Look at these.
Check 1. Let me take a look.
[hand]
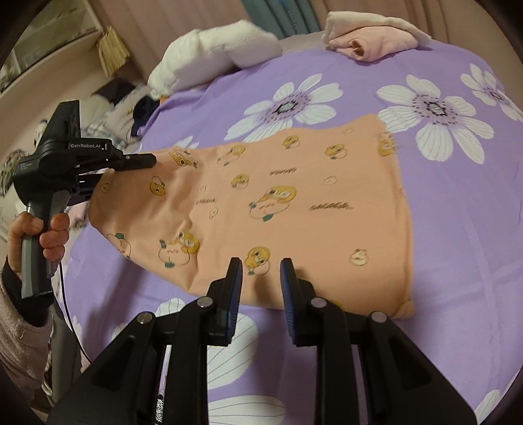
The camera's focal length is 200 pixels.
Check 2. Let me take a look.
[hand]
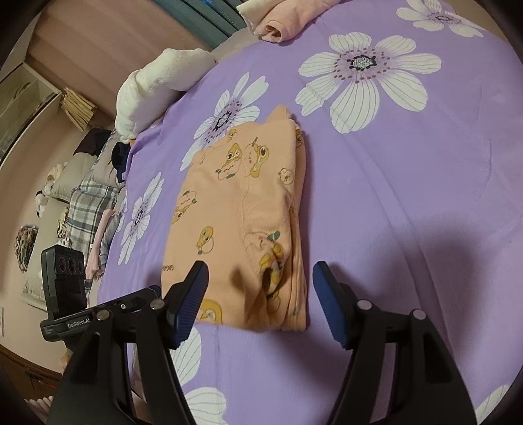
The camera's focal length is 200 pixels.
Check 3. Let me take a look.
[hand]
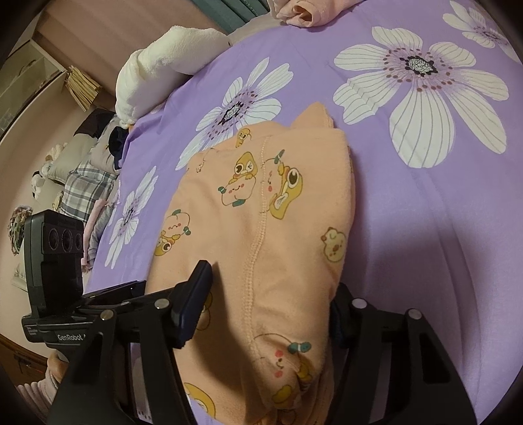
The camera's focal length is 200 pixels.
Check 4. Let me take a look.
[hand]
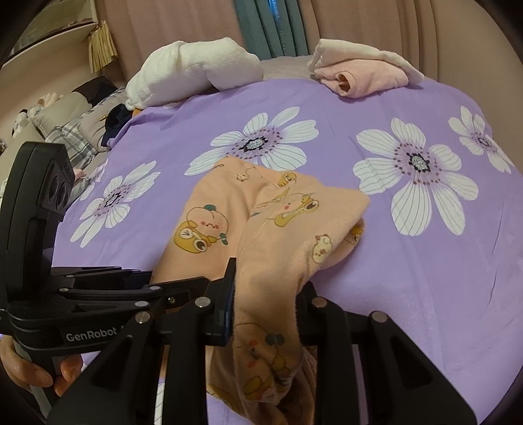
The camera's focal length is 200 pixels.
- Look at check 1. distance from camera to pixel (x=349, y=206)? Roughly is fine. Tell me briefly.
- The camera sees pixel (x=349, y=206) at a depth of 156 millimetres.
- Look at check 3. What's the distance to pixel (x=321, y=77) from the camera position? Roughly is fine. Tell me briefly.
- Pixel (x=321, y=77) appears at a camera distance of 201 millimetres.
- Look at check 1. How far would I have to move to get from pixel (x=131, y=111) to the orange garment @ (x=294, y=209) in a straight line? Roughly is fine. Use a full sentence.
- In the real scene, pixel (x=131, y=111) and the orange garment @ (x=294, y=209) are separated by 1014 millimetres, point to point.
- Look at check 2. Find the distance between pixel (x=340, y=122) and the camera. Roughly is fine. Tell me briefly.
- The distance between the lens and pixel (x=340, y=122) is 177 millimetres.
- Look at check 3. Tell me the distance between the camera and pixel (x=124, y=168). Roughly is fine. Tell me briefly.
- In camera coordinates, pixel (x=124, y=168) has a depth of 540 millimetres.
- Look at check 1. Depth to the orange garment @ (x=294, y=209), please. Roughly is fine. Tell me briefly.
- The depth of the orange garment @ (x=294, y=209) is 178 millimetres.
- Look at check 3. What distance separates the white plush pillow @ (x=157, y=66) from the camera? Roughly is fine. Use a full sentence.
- The estimated depth of the white plush pillow @ (x=157, y=66) from the camera is 353 millimetres.
